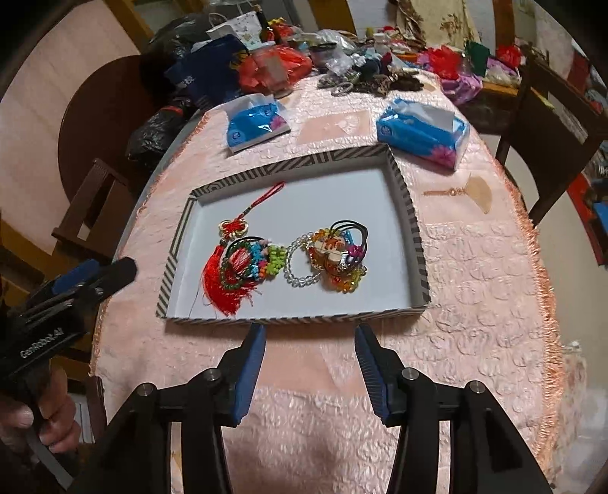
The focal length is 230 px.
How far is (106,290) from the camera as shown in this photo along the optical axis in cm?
10.6

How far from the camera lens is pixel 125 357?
0.994ft

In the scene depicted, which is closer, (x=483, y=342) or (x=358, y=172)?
(x=483, y=342)

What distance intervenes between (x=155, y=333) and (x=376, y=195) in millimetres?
383

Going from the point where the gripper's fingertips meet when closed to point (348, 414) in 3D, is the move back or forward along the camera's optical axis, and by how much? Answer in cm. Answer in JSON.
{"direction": "forward", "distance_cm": 6.4}

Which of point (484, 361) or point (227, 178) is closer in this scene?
point (484, 361)

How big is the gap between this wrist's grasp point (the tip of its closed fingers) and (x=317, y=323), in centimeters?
11.4

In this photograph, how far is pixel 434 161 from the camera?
278 mm

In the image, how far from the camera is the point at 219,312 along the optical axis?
0.28 metres

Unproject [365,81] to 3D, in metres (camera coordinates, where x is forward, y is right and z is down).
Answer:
(0.413, 0.144, -0.451)

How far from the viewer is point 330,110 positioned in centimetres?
41.6

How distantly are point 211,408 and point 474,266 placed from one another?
27.0 cm

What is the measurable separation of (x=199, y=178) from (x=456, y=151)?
1.558 ft

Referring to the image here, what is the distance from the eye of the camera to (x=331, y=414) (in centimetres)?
19.7

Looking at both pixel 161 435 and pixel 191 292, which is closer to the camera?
pixel 161 435

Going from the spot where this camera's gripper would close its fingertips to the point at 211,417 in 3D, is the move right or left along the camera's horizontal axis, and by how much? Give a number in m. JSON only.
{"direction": "left", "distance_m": 0.029}

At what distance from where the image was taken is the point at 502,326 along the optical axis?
17.6 centimetres

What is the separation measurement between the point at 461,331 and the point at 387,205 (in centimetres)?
17.3

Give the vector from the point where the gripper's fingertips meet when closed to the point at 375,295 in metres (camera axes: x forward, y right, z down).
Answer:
(0.105, 0.071, -0.010)

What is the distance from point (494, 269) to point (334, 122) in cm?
37.6

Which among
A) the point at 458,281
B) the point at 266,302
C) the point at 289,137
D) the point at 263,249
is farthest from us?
the point at 289,137

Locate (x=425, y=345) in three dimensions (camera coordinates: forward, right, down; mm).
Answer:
(199, 117, 74)

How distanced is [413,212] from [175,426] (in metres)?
0.40

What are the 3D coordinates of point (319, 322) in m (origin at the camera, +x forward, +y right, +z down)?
(0.226, 0.013, 0.052)

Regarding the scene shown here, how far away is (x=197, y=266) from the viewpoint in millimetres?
324

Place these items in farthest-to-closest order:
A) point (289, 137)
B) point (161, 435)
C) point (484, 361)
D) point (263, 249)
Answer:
point (289, 137) > point (263, 249) > point (484, 361) > point (161, 435)

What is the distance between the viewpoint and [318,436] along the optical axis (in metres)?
0.19
